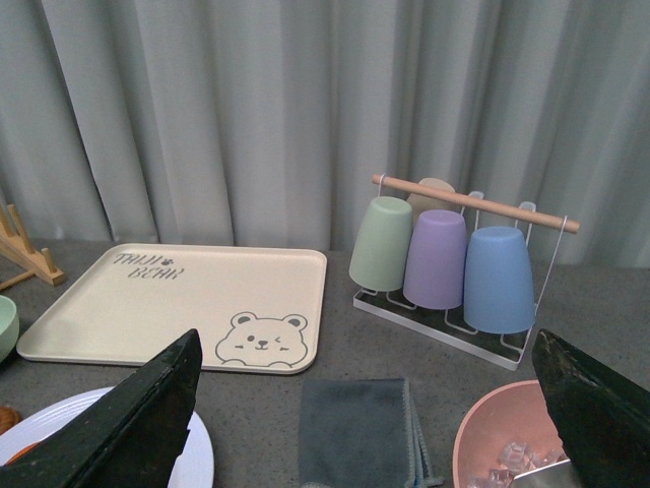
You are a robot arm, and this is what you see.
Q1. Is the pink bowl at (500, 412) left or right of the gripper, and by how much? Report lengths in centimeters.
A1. Right: 14.2 centimeters.

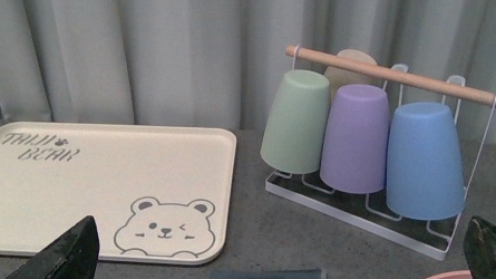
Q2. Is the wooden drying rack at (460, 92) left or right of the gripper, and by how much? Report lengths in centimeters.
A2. Right: 22.4 centimeters.

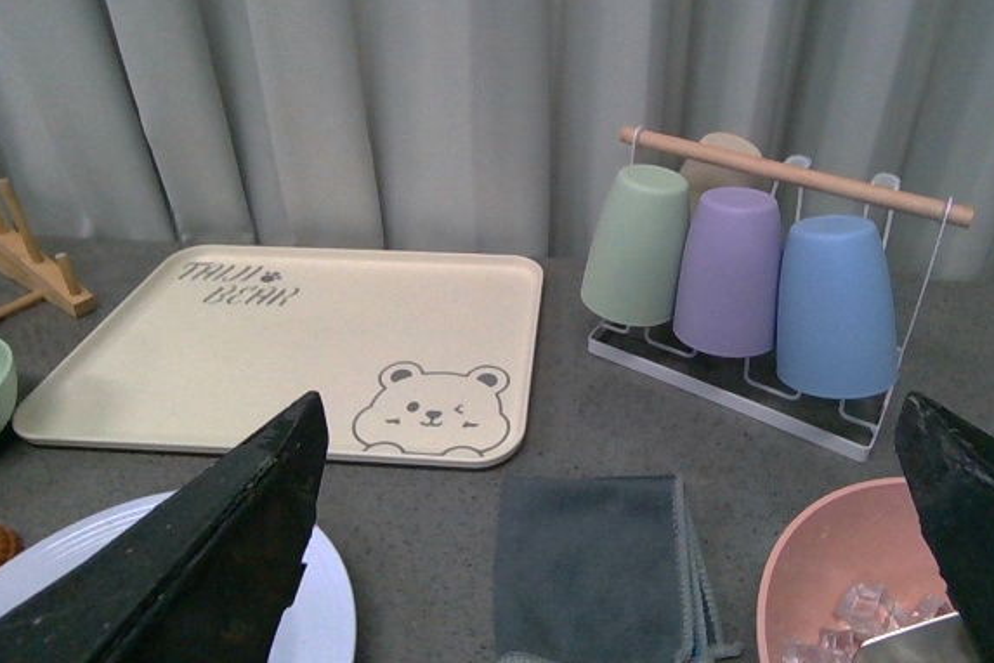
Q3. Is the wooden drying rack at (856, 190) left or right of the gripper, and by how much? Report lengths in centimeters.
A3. Right: 20.5 centimeters.

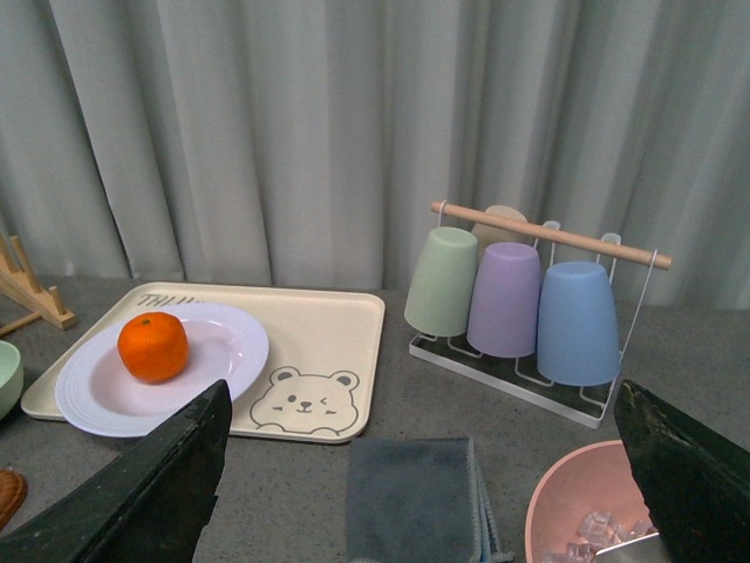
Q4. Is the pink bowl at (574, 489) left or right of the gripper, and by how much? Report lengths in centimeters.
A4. Right: 14.1 centimeters.

